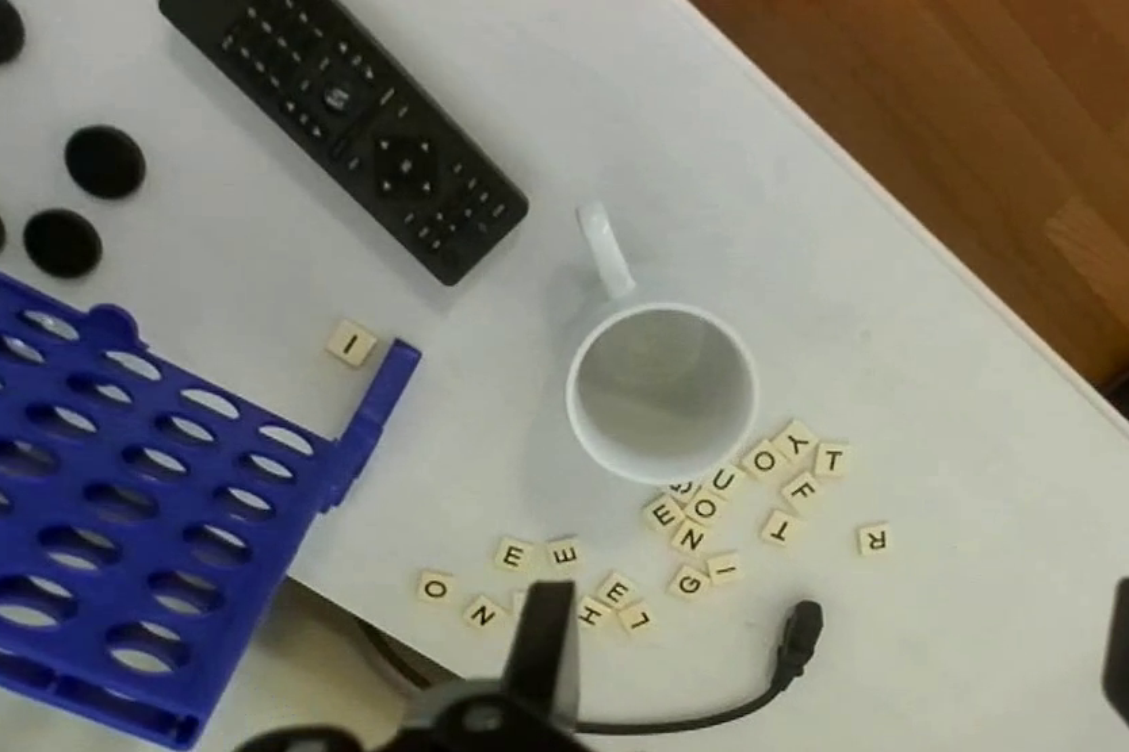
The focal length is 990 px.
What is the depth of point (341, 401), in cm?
51.1
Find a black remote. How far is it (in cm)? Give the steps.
Pixel: (293, 49)
Edges: (303, 148), (392, 56)
Apparent span = sqrt((392 - 303)**2 + (148 - 56)**2) = 128 px
Physical span ~ 5.6 cm
Depth = focal length * physical span / apparent span = 990 * 5.6 / 128 = 43.3 cm
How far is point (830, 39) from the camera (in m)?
1.030
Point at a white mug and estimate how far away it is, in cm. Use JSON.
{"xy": [659, 376], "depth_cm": 50.5}
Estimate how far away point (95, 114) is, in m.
0.442
